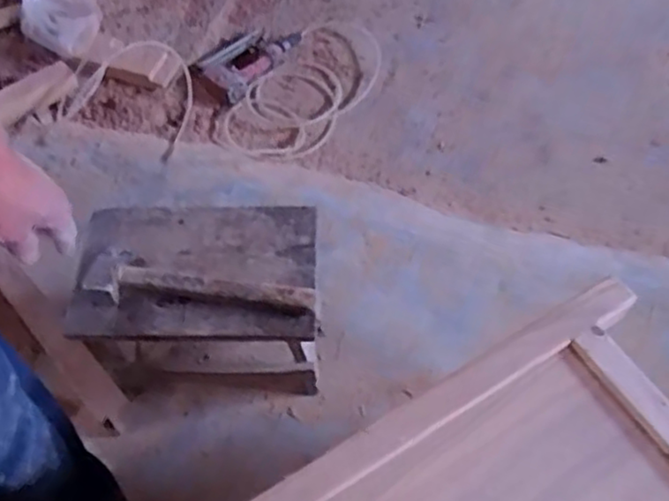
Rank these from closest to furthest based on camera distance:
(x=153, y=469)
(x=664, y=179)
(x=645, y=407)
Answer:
(x=645, y=407), (x=153, y=469), (x=664, y=179)

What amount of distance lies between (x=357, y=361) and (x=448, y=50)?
3.305 ft

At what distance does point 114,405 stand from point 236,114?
0.80 meters

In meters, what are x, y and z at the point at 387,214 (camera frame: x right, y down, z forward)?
(0.113, -0.076, 1.467)

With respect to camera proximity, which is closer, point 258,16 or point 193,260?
point 193,260

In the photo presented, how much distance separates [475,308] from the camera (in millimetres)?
1311

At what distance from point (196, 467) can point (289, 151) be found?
30.59 inches

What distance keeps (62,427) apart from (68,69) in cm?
109.0

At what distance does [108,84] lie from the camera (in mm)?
1742

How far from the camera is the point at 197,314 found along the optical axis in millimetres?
973

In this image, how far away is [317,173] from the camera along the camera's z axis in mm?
1570

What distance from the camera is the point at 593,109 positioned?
1673 millimetres

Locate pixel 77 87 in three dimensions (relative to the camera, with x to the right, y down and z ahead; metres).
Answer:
(-0.631, -0.399, 1.696)

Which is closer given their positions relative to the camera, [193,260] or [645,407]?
[645,407]

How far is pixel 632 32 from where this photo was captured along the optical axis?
178.4cm

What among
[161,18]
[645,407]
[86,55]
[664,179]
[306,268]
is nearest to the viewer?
[645,407]

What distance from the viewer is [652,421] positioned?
695 mm

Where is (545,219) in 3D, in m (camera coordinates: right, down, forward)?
(0.455, -0.068, 1.490)

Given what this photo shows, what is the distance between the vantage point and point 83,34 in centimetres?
181.4

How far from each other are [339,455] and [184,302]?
0.38 meters

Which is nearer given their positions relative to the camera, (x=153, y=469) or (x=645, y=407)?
(x=645, y=407)

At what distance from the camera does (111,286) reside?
0.98 meters

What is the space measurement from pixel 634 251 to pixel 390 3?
992 mm
